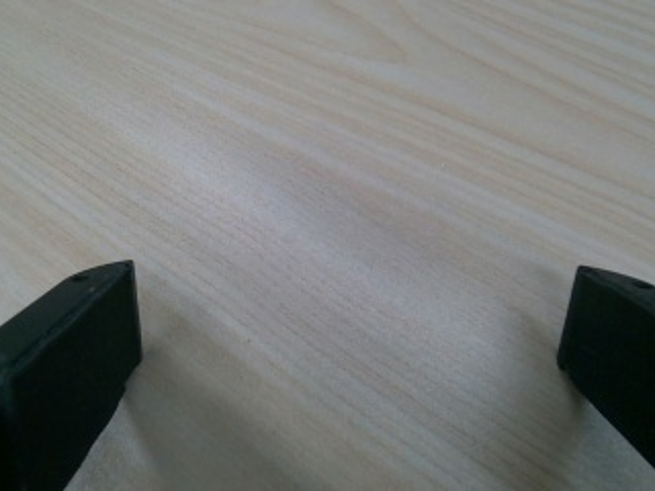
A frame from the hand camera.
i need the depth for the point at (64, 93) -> 13.0 centimetres
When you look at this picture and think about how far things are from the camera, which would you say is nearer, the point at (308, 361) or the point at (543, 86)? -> the point at (308, 361)
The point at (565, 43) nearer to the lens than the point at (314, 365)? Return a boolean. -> false
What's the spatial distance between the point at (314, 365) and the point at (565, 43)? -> 13.3 centimetres
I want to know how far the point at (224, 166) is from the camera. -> 12.1 centimetres
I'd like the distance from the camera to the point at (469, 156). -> 12.6 centimetres
